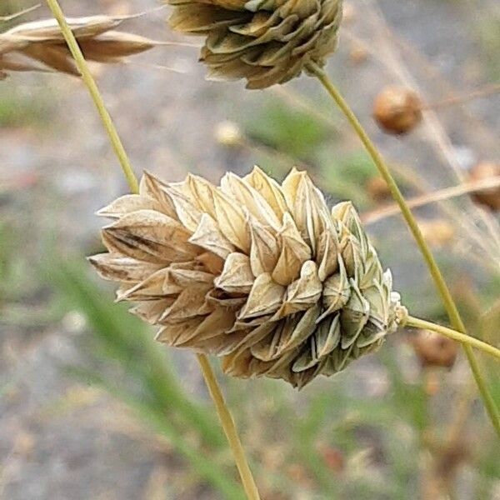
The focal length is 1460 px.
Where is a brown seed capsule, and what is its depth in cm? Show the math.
Pixel: (250, 272)
Edge pixels: (105, 227), (400, 320)
Apparent size = √((400 - 105)² + (320 - 227)²) = 309 px
Real size ≈ 2.5 cm
Depth = focal length × real size / apparent size = 1460 × 2.5 / 309 = 11.8 cm
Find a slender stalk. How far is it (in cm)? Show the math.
Pixel: (229, 429)
Edge pixels: (201, 354), (256, 499)
Apparent size = √((256 - 201)² + (499 - 354)²) = 155 px
Real size ≈ 1.3 cm
Depth = focal length × real size / apparent size = 1460 × 1.3 / 155 = 12.2 cm
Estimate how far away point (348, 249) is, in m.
0.124
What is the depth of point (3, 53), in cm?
14.4
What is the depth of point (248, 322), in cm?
11.7
